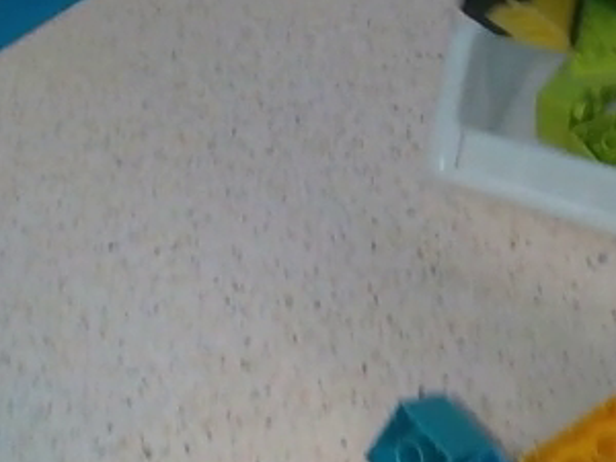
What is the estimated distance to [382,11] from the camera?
49.8 centimetres

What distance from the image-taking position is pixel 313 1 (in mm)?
518

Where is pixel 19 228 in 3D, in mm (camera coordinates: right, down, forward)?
(-158, -1, 453)

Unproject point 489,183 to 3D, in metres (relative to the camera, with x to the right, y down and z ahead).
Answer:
(0.083, -0.022, 0.362)

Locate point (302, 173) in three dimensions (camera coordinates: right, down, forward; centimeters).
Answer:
(-0.2, -3.1, 43.3)

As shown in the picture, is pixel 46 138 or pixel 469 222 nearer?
pixel 469 222

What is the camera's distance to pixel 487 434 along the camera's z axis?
1.079 ft

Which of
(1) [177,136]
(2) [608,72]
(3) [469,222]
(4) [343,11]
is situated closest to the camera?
(2) [608,72]

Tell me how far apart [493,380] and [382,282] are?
0.072m

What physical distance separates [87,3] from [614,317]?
0.413m

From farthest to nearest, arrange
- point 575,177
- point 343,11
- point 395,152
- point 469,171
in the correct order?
point 343,11, point 395,152, point 469,171, point 575,177

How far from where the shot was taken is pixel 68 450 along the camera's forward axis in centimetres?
36.6

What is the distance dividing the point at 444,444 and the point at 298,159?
0.192 m

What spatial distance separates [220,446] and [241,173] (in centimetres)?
15.4

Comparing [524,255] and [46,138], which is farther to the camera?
[46,138]

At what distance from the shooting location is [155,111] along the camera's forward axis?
48.6 centimetres

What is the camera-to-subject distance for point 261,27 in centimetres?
51.3

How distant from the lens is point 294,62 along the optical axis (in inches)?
19.15

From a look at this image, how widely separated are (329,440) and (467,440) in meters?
0.063

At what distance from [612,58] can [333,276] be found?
16.4 centimetres

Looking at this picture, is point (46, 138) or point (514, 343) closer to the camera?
point (514, 343)

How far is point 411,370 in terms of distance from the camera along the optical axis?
35.3 cm

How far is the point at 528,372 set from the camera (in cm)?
34.0
